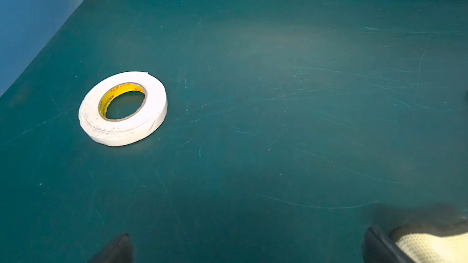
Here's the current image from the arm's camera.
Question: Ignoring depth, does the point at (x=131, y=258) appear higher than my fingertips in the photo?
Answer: No.

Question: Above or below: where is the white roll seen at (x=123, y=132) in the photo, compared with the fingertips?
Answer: Above.

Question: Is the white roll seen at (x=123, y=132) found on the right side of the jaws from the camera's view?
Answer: no

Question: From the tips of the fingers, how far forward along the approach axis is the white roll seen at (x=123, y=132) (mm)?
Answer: Roughly 102 mm.

